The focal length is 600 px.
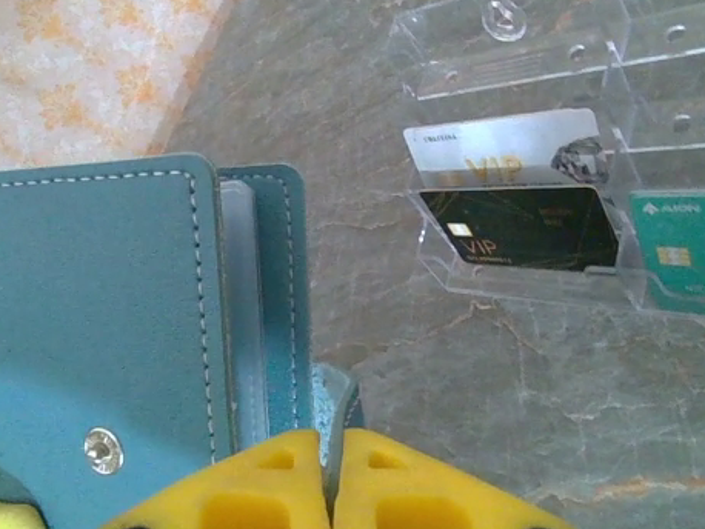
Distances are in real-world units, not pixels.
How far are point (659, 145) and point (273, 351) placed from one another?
0.174 m

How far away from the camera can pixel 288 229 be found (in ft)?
0.382

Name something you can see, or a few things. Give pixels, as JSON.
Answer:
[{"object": "acrylic tray", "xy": [701, 11]}]

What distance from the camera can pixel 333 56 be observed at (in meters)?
0.500

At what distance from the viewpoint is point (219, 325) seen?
99mm

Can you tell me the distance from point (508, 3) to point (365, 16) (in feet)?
0.883

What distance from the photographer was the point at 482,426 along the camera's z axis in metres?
0.276

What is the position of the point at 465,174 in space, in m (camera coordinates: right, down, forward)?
(0.052, -0.041, 0.276)

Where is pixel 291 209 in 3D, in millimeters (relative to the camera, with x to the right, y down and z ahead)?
(-12, -11, 117)

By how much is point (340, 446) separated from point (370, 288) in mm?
274

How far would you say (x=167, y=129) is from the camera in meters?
0.748

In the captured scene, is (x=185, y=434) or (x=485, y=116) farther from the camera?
(x=485, y=116)

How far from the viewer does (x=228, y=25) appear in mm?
684

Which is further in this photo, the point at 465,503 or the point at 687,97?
the point at 687,97

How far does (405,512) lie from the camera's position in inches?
2.86

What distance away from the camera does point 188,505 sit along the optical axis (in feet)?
0.227

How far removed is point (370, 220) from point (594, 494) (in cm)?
20.4

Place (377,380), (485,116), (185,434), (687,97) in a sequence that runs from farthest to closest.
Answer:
1. (377,380)
2. (485,116)
3. (687,97)
4. (185,434)
